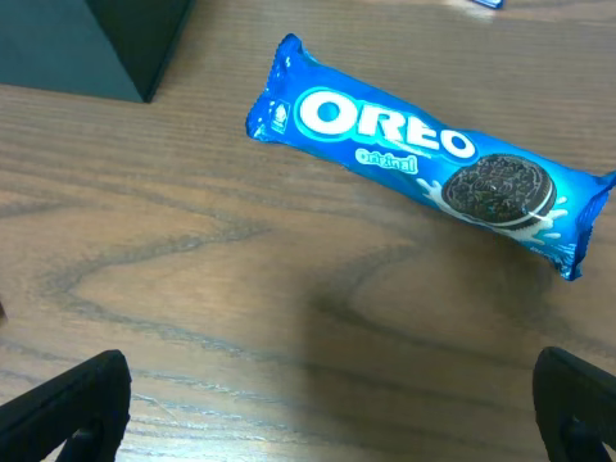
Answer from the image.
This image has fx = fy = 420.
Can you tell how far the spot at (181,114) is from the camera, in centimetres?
25.4 centimetres.

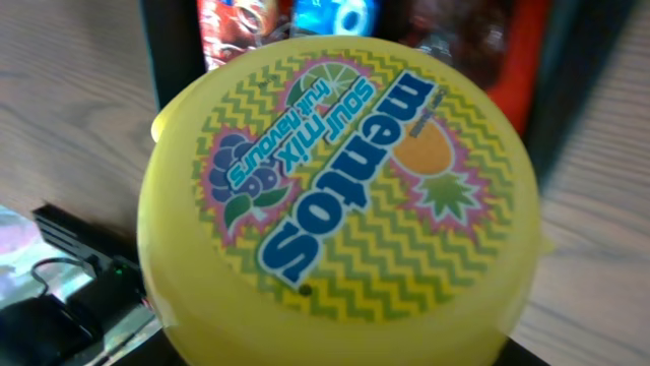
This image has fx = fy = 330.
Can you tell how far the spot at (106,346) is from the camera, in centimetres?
37.7 centimetres.

